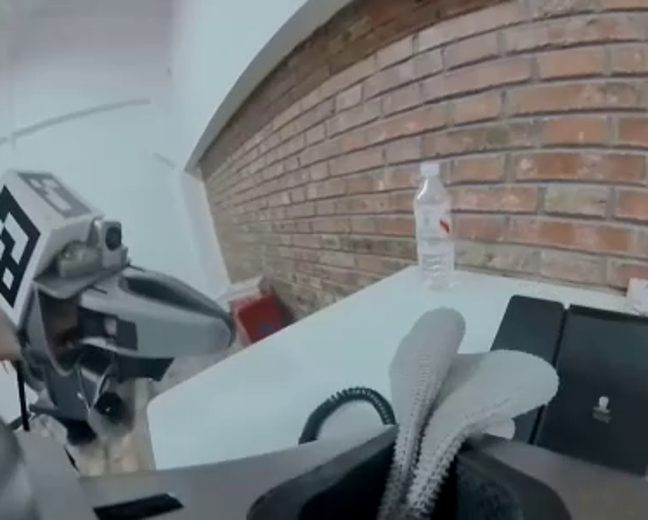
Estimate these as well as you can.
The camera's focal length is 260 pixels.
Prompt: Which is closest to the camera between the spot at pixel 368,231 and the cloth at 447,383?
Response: The cloth at 447,383.

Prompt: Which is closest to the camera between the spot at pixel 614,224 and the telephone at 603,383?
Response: The telephone at 603,383.

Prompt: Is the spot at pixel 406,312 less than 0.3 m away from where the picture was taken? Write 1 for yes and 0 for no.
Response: 0

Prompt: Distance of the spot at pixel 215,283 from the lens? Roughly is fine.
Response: Approximately 265 cm.

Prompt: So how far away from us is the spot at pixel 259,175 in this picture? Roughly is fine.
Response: Approximately 133 cm.

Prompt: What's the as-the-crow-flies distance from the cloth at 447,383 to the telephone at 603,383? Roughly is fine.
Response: Approximately 12 cm.

